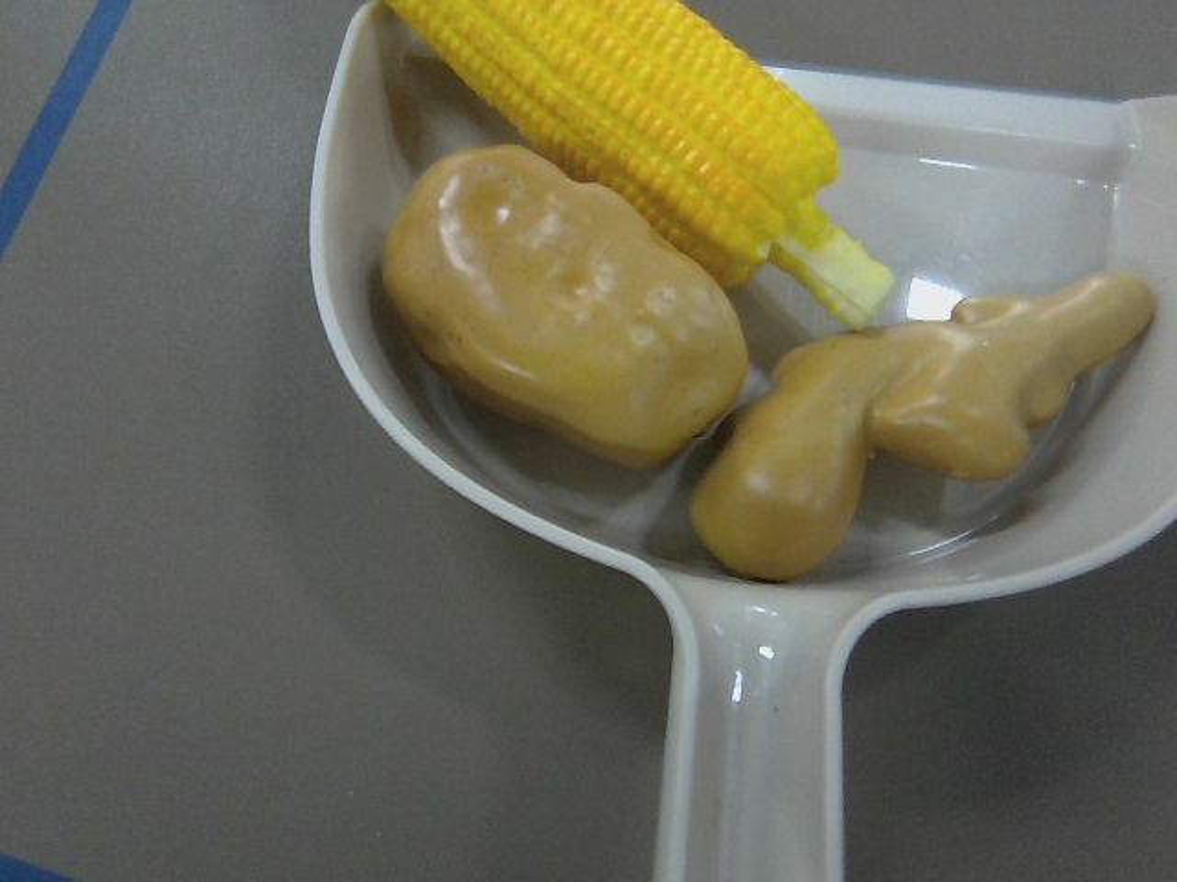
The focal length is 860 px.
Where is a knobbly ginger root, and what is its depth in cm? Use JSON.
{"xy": [949, 395], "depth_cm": 20.5}
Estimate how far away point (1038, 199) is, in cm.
25.2
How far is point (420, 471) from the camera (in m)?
0.234
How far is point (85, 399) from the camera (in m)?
0.238
